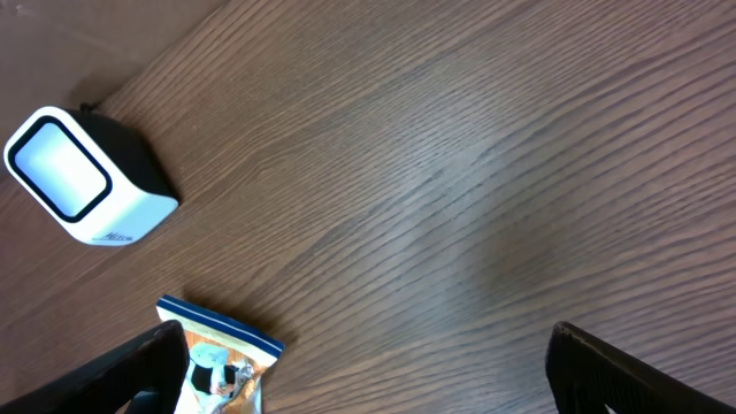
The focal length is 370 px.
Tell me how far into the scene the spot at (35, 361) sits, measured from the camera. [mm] Roughly 456 mm from the viewpoint.
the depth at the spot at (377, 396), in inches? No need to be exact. 13 in or so.
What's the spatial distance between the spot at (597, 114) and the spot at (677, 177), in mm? Close to 71 mm.
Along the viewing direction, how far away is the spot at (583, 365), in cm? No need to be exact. 8 cm, roughly.
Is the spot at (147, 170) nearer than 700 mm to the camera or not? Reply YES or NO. YES.
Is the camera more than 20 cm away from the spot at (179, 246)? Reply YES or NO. YES.
